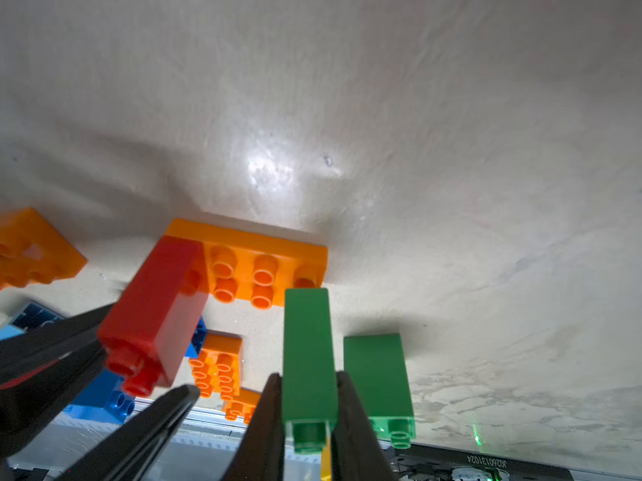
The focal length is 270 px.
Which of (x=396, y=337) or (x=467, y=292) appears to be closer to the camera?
(x=467, y=292)

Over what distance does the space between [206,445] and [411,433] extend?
1.012 feet

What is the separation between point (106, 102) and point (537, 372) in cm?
24.8

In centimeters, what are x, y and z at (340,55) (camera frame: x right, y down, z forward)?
(0.5, -4.4, 7.0)

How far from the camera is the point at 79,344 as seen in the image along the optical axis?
0.089 metres

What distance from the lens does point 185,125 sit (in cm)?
8.2

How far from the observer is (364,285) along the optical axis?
129mm

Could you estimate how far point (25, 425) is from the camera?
0.312 ft

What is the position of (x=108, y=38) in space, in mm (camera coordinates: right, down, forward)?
(-56, -50, 68)

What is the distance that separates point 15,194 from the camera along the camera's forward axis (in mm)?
103

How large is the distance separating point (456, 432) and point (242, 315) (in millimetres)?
231

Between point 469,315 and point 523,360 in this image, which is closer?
point 469,315

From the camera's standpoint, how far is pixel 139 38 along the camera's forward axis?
0.068 m

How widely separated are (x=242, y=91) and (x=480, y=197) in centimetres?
8.3

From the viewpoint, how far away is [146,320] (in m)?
0.081

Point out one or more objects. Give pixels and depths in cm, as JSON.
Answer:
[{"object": "orange brick", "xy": [256, 249], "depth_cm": 10.4}, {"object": "green brick", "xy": [308, 329], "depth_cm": 8.4}]

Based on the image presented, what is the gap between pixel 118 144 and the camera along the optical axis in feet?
0.286
